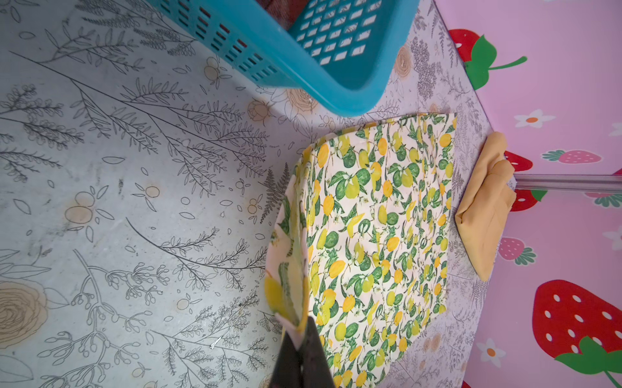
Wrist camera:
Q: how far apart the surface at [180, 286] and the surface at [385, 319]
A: 28.5cm
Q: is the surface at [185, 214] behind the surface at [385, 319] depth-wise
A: nope
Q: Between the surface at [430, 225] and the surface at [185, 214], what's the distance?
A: 37.2cm
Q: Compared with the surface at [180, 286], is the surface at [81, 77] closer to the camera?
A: yep
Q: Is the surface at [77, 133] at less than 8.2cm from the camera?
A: nope
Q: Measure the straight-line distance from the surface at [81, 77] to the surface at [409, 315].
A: 46.6cm
